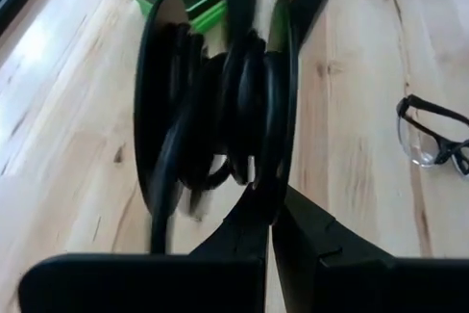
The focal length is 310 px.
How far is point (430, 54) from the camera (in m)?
0.39
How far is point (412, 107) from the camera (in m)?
0.34
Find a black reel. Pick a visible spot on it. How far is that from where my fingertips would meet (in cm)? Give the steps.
Where the fingertips would meet: at (267, 196), depth: about 11.0 cm
Black reel: at (215, 101), depth: about 9.5 cm
Forward = object depth - fingertip depth = 9.5 - 11.0 = -1.5 cm
Right of the fingertips: about -1.7 cm
Down from the fingertips: about -3.1 cm
Straight-line distance = sqrt(forward^2 + right^2 + down^2) = sqrt((-1.5)^2 + (-1.7)^2 + (-3.1)^2) = 3.8 cm
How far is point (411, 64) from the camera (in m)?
0.38
